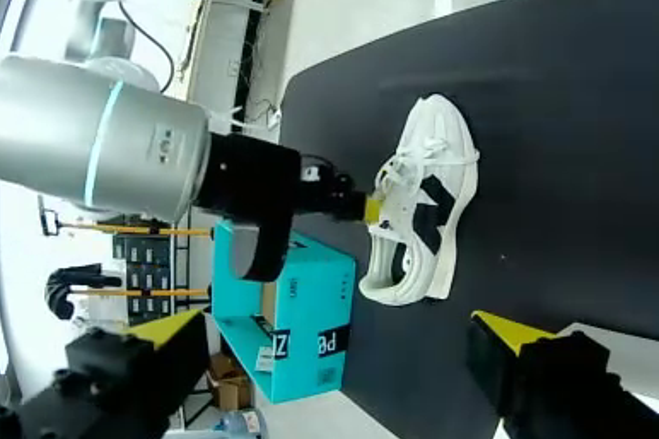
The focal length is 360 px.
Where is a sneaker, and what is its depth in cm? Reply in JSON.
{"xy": [424, 187], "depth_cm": 44.0}
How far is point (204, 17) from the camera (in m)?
2.51
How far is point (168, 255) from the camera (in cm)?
275.3
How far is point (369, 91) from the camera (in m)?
0.65
